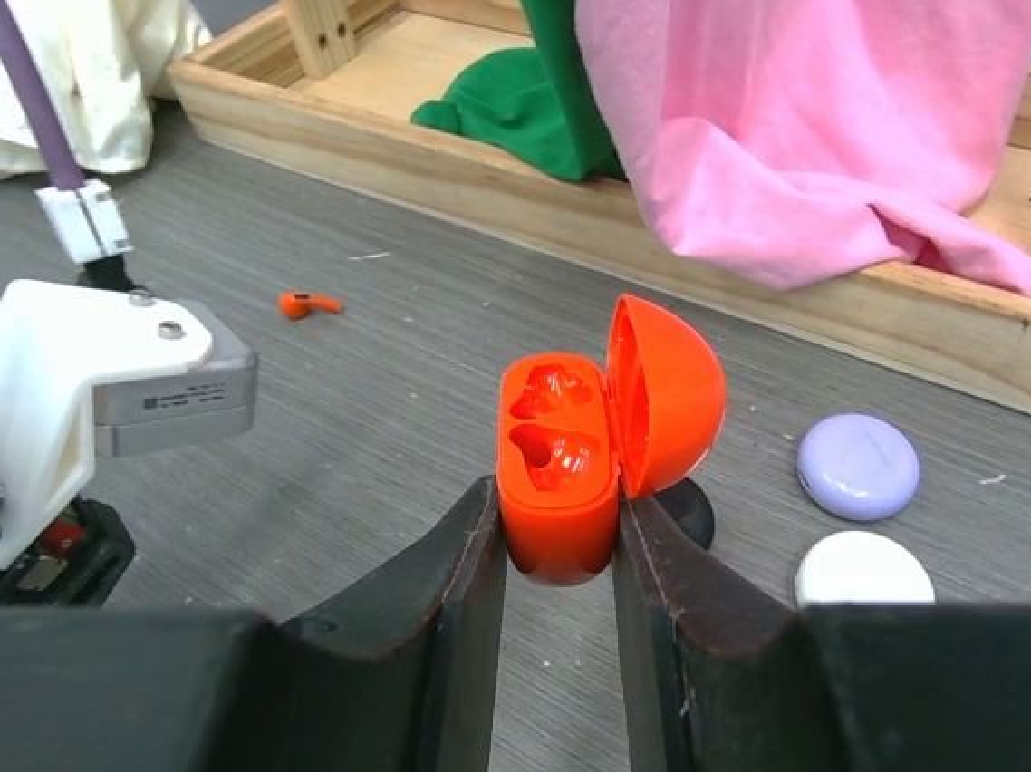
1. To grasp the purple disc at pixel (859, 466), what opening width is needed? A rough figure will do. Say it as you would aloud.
five centimetres
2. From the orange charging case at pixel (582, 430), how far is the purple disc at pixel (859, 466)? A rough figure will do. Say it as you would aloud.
twenty centimetres
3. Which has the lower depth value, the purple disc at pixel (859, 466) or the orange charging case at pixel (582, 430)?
the orange charging case
